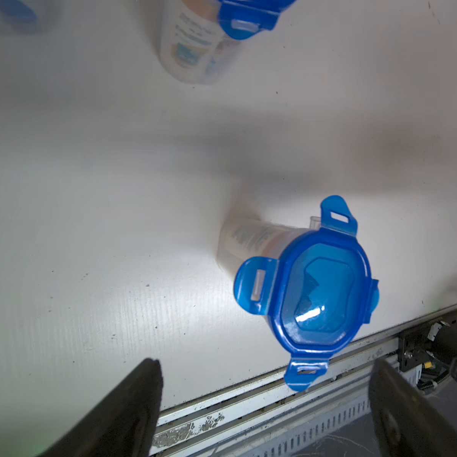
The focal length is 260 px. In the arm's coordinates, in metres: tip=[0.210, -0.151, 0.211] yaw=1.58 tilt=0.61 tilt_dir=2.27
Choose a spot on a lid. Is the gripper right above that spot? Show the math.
Lid: at (316, 297)
Going straight down, the gripper lands at: (175, 262)
Gap right in the picture ≈ 0.068 m
Gap up in the picture ≈ -0.002 m
Picture right, in the arm's axes = (cos(yaw), sin(yaw)) = (cos(1.58), sin(1.58)) = (-0.009, 1.000)
Picture up, in the arm's axes = (-sin(yaw), cos(yaw)) = (-1.000, -0.009)
Move = gap right × picture right + gap up × picture up = 0.068 × (-0.009, 1.000) + (-0.002) × (-1.000, -0.009) = (0.001, 0.068) m
Goal = tip + move = (0.210, -0.151) + (0.001, 0.068) = (0.211, -0.083) m
Distance to move = √(0.001² + 0.068²) = 0.068 m
Lined up (within 0.02 m)? 0.068 ≥ 0.02, so no
